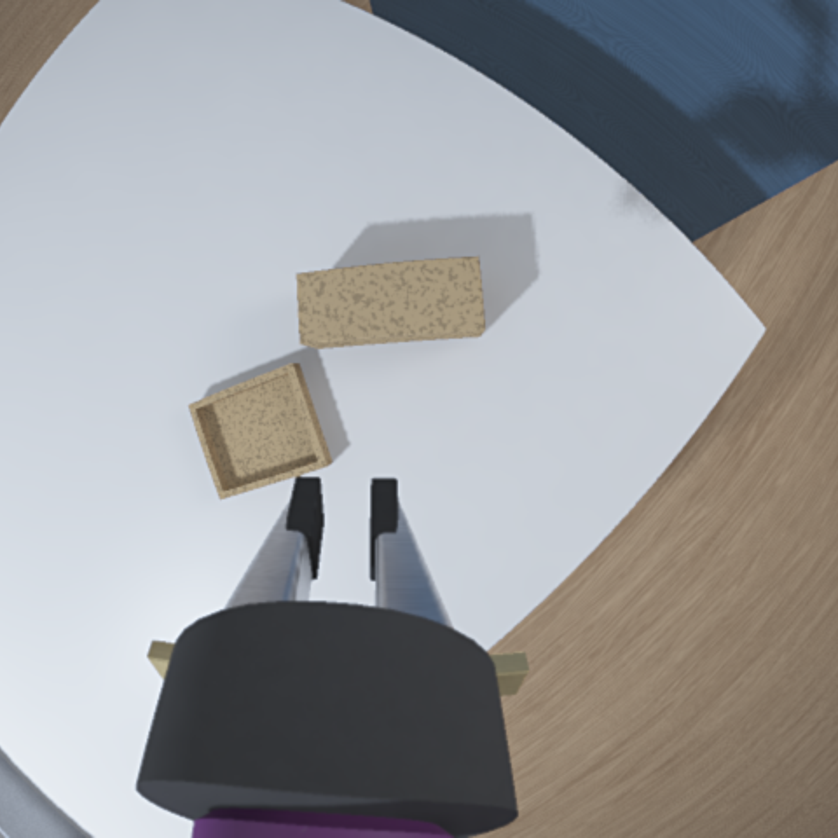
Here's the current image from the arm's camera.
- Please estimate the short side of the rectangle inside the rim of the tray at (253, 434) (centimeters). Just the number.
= 7
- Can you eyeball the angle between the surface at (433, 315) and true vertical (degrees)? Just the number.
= 90
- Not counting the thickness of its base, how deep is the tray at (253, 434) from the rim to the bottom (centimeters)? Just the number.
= 1
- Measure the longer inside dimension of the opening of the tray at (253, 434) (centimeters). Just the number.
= 8
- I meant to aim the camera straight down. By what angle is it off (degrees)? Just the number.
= 6
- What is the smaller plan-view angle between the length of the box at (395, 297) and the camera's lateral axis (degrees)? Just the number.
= 4
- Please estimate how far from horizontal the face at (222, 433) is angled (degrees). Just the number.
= 1
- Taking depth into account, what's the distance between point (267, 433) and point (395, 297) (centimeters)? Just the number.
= 14
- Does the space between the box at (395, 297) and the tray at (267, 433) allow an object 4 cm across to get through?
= No.
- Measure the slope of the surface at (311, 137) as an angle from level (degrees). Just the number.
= 0
